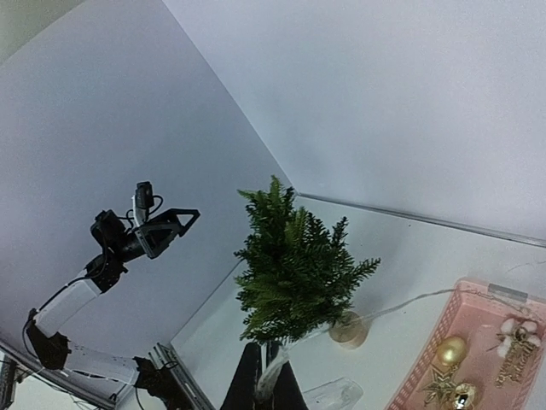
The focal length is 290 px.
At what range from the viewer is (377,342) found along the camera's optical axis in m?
0.545

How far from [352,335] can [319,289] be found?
235 millimetres

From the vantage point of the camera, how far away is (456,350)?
0.398 meters

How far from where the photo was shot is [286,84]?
70.1cm

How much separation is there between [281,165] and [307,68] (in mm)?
461

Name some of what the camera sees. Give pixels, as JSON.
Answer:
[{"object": "pale strand", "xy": [409, 301]}]

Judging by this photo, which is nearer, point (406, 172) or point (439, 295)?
point (439, 295)

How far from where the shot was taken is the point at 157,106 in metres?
0.768

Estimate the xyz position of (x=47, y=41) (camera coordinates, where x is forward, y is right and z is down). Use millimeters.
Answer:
(543, -585, -436)

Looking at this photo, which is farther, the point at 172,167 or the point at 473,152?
the point at 172,167

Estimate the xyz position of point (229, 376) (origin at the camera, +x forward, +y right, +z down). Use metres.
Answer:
(0.677, -0.100, 0.447)

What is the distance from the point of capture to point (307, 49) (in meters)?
0.570

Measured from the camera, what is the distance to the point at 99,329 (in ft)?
2.444

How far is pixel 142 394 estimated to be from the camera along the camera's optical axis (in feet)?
2.471

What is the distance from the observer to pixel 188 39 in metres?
0.780

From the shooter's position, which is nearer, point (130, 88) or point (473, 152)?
point (473, 152)

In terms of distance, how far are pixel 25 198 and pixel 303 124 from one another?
0.783m

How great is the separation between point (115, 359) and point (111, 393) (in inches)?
13.94
